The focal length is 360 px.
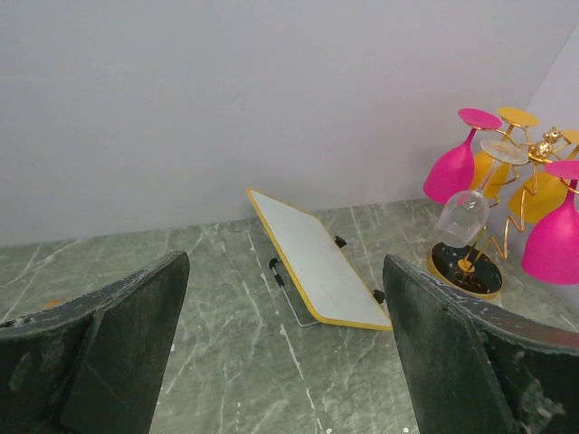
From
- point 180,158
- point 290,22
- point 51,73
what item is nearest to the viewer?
point 51,73

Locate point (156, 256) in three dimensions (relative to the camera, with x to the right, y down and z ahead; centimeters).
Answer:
(-24.9, 7.0, 66.9)

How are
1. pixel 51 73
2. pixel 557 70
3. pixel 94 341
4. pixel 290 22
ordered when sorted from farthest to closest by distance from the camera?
pixel 557 70, pixel 290 22, pixel 51 73, pixel 94 341

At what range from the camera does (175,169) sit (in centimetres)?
65.1

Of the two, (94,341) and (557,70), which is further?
(557,70)

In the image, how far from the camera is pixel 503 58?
2.338ft

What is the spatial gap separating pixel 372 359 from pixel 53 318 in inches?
22.32

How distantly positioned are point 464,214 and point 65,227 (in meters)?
0.71

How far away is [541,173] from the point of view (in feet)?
1.99

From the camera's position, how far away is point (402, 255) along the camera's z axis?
2.530ft

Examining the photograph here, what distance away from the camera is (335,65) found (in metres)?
0.61

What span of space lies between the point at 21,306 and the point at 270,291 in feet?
1.32

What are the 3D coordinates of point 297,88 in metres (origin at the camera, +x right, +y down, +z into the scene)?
(0.015, -0.231, 0.621)

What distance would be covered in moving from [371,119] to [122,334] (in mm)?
702

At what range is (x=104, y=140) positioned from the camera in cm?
57.2

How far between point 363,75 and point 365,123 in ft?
0.34

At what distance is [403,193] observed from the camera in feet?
3.00

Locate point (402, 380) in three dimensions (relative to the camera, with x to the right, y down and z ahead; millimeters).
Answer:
(178, 253, 552)

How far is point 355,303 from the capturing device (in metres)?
0.56

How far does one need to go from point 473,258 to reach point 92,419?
816 mm

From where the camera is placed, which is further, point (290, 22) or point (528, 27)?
point (528, 27)

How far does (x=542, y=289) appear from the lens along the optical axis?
756 millimetres

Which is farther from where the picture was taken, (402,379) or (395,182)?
(395,182)
